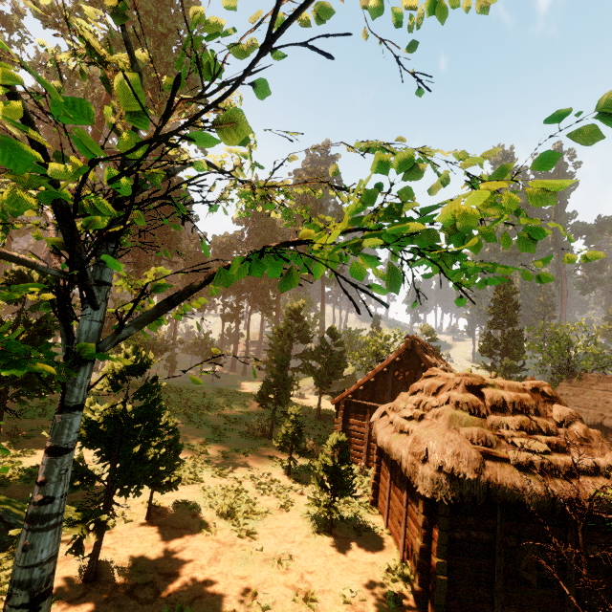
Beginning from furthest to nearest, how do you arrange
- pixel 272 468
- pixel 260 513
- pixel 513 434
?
pixel 272 468, pixel 260 513, pixel 513 434

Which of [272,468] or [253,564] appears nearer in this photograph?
[253,564]

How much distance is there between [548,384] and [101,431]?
47.4ft

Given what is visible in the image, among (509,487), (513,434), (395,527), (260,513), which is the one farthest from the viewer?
(260,513)

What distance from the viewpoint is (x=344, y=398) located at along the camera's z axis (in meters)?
19.6

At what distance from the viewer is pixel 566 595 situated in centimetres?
848

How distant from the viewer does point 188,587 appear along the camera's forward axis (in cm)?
849

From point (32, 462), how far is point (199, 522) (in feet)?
29.7

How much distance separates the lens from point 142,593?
8.07 meters

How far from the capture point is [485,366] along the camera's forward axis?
52.5 meters

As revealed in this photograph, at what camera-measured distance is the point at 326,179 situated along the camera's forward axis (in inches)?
2825

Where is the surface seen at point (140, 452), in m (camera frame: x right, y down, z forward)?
(-5.22, 4.62, 9.63)

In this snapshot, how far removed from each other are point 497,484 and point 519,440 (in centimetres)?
180

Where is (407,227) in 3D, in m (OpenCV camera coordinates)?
(0.81, -0.63, 2.45)

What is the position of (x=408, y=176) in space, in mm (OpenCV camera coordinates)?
(1446, -1823, 4305)

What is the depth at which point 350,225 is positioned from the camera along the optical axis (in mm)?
4930

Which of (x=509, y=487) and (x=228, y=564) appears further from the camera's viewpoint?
(x=228, y=564)

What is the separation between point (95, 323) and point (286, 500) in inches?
505

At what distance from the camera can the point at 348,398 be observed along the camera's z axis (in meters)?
19.7

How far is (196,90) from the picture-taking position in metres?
34.6

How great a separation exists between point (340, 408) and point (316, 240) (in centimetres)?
1651

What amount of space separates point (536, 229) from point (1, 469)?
7.55 meters

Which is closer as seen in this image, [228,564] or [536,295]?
[228,564]
